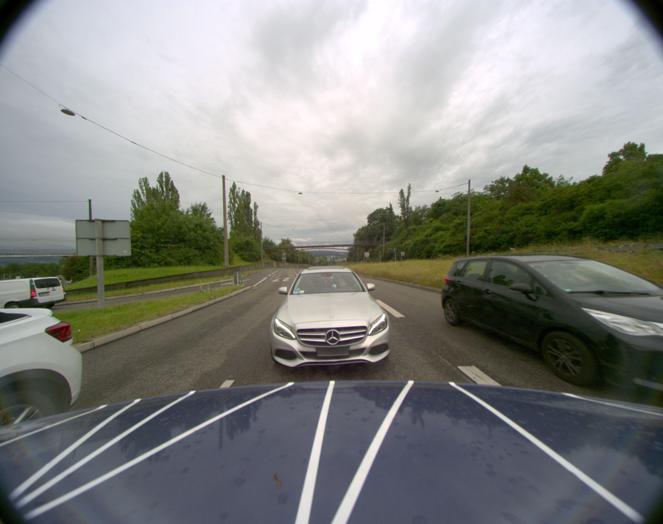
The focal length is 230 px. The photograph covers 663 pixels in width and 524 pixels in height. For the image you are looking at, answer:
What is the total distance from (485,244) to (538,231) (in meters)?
5.67

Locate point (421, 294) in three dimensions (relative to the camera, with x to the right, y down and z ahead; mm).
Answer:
(4238, 1408, 11172)

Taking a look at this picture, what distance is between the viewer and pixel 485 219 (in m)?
35.9

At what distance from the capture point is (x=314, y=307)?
13.0ft

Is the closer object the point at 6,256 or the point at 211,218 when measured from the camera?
the point at 211,218

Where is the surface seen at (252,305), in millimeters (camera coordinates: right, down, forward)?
(-3315, 1677, 9617)

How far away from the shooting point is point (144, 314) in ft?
25.5

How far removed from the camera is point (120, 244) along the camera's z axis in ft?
32.0

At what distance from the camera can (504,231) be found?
2860 centimetres

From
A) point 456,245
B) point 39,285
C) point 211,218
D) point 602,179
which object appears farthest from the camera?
point 456,245

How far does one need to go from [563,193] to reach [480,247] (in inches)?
414

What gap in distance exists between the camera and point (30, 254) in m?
50.9

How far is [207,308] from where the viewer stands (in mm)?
9086

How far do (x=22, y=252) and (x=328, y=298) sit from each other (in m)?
84.7

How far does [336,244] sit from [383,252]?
60.1 ft

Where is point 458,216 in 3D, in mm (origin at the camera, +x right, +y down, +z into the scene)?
(27954, -10771, 51844)

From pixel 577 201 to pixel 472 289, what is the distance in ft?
96.6

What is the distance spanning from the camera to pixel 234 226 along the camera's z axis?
221 ft

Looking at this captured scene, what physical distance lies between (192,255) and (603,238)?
40.6 metres

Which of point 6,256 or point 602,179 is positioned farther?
point 6,256

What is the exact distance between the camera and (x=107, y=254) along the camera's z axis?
31.9 ft

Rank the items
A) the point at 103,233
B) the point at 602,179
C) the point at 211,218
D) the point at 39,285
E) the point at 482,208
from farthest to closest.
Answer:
the point at 482,208 > the point at 211,218 > the point at 602,179 > the point at 39,285 > the point at 103,233

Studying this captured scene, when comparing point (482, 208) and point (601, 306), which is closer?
point (601, 306)
